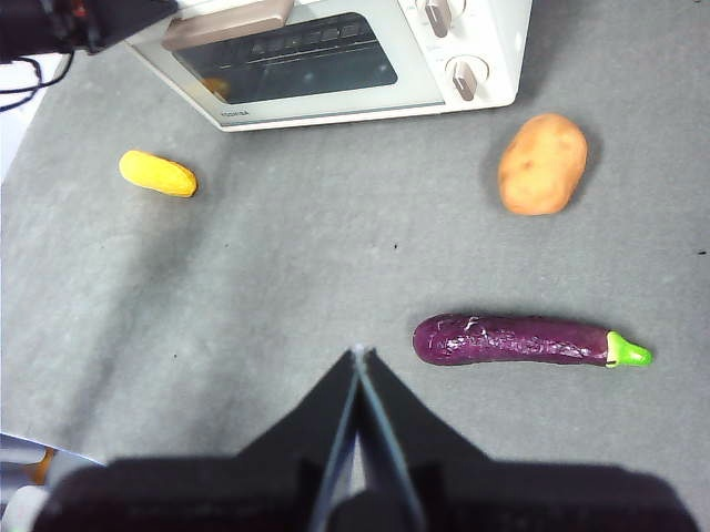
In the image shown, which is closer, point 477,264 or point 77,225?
point 477,264

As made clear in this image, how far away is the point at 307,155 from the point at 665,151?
36.1cm

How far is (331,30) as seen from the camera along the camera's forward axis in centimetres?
42.3

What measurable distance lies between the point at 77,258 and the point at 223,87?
348mm

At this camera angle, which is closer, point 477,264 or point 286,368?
point 477,264

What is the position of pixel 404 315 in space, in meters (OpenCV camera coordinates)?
(0.037, 0.047, 0.461)

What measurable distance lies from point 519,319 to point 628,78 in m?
0.251

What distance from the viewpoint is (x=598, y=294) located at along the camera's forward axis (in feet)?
1.302

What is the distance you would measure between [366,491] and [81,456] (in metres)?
0.583

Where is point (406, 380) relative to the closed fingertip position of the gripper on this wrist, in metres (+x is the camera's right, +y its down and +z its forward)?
(0.037, 0.076, 0.304)

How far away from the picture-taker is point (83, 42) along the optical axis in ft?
1.281

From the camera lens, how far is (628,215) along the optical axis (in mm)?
409

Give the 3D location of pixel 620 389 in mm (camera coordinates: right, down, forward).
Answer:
(187, 91, 367)

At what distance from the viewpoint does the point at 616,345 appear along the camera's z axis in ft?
1.172

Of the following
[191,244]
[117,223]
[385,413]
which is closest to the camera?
[385,413]

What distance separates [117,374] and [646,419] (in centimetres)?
54.1

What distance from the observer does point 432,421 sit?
0.092 m

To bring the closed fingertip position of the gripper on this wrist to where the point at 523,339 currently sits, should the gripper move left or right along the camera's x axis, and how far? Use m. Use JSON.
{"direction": "right", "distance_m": 0.119}

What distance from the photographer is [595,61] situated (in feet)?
1.555

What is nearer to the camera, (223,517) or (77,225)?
(223,517)

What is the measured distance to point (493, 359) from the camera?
1.274ft

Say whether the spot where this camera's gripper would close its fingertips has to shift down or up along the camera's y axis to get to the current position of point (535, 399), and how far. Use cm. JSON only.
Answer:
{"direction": "down", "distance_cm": 7.9}

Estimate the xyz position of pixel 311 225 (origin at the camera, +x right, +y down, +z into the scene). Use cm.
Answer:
(-5.8, -4.3, 54.8)

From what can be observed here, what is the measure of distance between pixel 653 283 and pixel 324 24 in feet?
1.096

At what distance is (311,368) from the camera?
48.3 centimetres

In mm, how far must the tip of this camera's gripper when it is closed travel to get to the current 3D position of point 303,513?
74

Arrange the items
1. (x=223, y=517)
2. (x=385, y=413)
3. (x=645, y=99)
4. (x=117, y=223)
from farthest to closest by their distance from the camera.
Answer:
1. (x=117, y=223)
2. (x=645, y=99)
3. (x=385, y=413)
4. (x=223, y=517)
